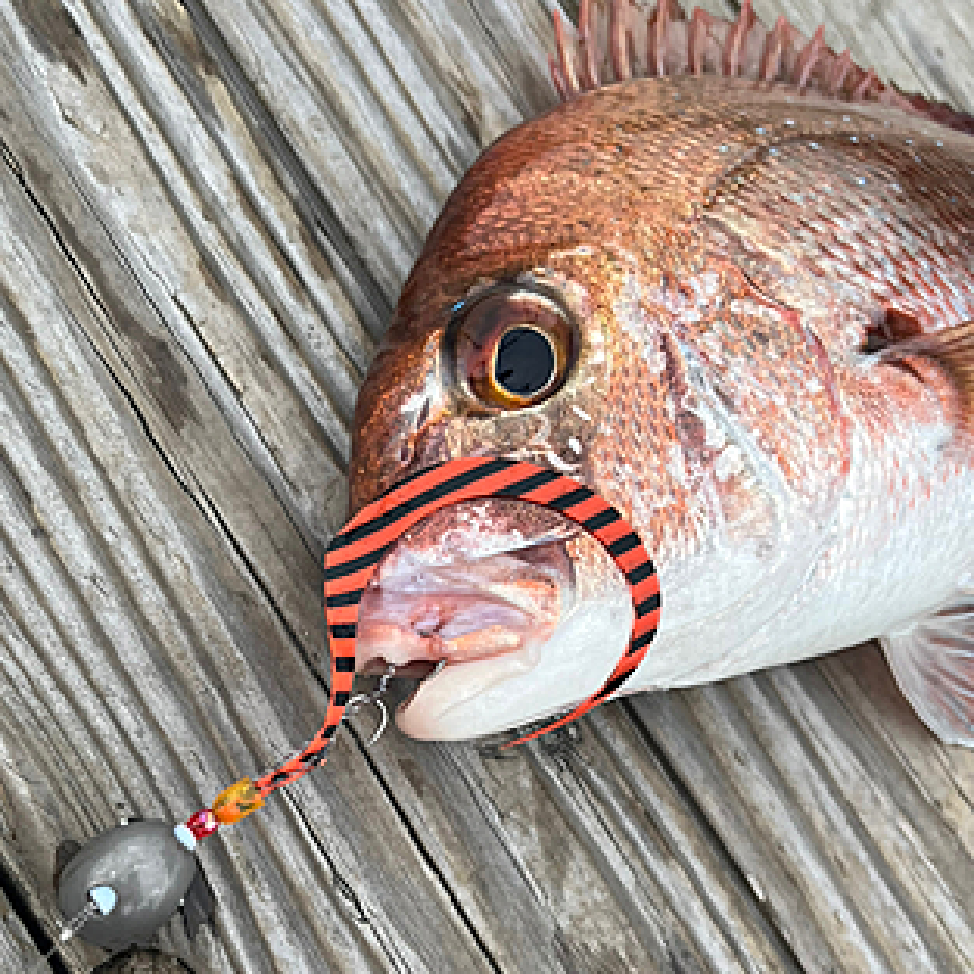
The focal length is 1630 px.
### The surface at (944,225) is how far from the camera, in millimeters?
366 millimeters.

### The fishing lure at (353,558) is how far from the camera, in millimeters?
315 millimeters.

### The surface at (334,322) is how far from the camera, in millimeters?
392 millimeters.

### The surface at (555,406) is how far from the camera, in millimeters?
321 millimeters.

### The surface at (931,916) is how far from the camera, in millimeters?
406 millimeters.

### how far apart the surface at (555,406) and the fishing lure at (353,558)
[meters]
0.050 meters.

